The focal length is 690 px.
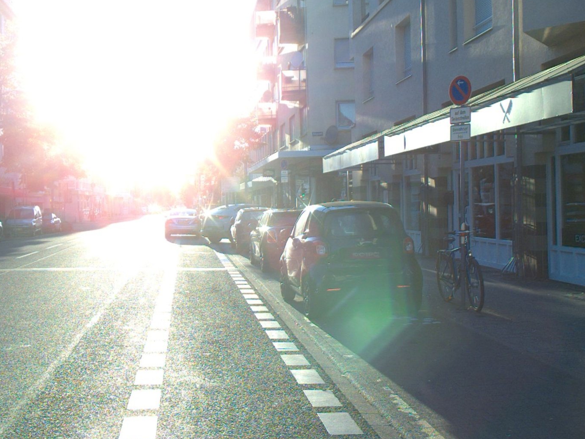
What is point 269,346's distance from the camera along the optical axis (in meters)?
7.93

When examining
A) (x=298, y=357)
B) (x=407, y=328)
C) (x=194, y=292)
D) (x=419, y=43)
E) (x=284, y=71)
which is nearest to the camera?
(x=298, y=357)

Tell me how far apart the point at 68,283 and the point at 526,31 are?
31.1ft

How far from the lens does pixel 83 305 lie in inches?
423

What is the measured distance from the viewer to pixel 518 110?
1078cm

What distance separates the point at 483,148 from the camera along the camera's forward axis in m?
16.0

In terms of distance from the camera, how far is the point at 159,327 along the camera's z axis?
29.2 ft

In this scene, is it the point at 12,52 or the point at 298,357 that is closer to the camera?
the point at 298,357

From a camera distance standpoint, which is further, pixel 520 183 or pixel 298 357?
pixel 520 183

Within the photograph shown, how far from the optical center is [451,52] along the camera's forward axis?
1682cm

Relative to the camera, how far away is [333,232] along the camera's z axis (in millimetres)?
9631

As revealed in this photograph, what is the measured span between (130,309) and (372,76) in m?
16.5

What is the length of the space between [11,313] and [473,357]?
6561mm

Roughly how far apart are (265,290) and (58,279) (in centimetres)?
459

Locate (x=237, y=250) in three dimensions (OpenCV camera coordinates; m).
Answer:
(-1.97, 1.05, 24.64)

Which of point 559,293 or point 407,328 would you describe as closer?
point 407,328

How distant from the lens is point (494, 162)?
1527 cm

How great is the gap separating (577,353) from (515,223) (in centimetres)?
636

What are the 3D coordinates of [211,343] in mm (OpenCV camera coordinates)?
(-946, 1377, 8045)

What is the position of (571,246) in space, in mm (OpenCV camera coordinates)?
(4876, 453, 12386)

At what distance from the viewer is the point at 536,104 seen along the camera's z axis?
34.2 ft

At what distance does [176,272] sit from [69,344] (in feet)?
27.9

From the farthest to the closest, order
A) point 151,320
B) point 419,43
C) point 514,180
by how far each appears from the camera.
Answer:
point 419,43, point 514,180, point 151,320
